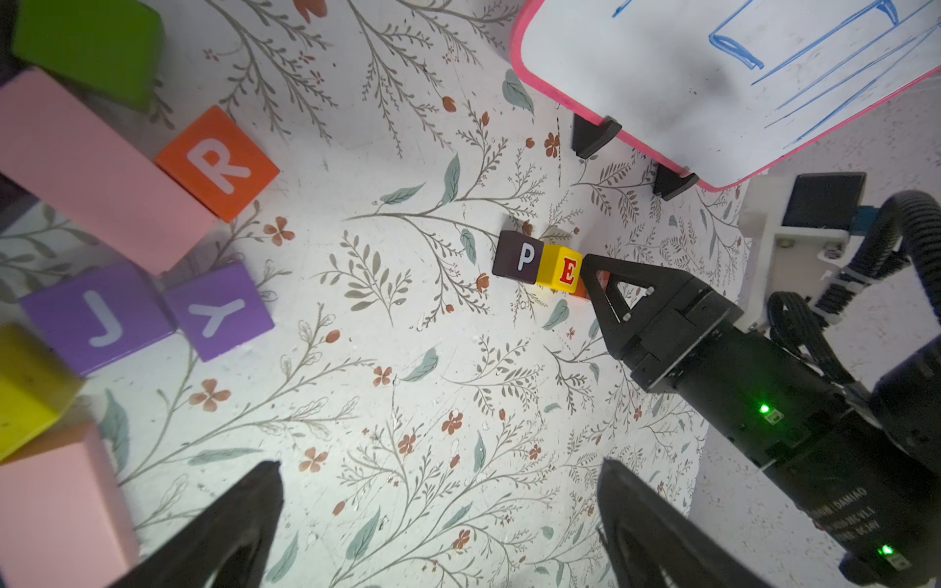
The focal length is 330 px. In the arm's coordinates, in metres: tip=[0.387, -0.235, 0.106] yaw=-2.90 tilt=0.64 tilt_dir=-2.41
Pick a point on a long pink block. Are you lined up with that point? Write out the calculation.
Long pink block: pixel (66, 158)
Spot straight below the gripper: (342, 359)
Gap right in the image ~ -0.087 m
Gap up in the image ~ 0.088 m
Image right, in the arm's axes = (cos(yaw), sin(yaw)) = (cos(-2.90), sin(-2.90)) = (-0.971, -0.239)
Image up, in the arm's axes = (-sin(yaw), cos(yaw)) = (0.239, -0.971)
Move = gap right * image right + gap up * image up = -0.087 * (-0.971, -0.239) + 0.088 * (0.239, -0.971) = (0.106, -0.065) m
New position = tip + move = (0.387, -0.235) + (0.106, -0.065) = (0.493, -0.300) m
Distance to move = sqrt(0.106**2 + (-0.065)**2) = 0.124 m
Lined up (within 0.02 m)? 0.124 >= 0.02, so no
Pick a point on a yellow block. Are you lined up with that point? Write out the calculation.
Yellow block: pixel (560, 266)
Spot straight below the gripper: (342, 359)
Gap right in the image ~ 0.153 m
Gap up in the image ~ 0.041 m
Image right, in the arm's axes = (cos(yaw), sin(yaw)) = (cos(-2.90), sin(-2.90)) = (-0.971, -0.239)
Image up, in the arm's axes = (-sin(yaw), cos(yaw)) = (0.239, -0.971)
Move = gap right * image right + gap up * image up = 0.153 * (-0.971, -0.239) + 0.041 * (0.239, -0.971) = (-0.139, -0.076) m
New position = tip + move = (0.387, -0.235) + (-0.139, -0.076) = (0.248, -0.311) m
Distance to move = sqrt((-0.139)**2 + (-0.076)**2) = 0.158 m
Lined up (within 0.02 m)? 0.158 >= 0.02, so no
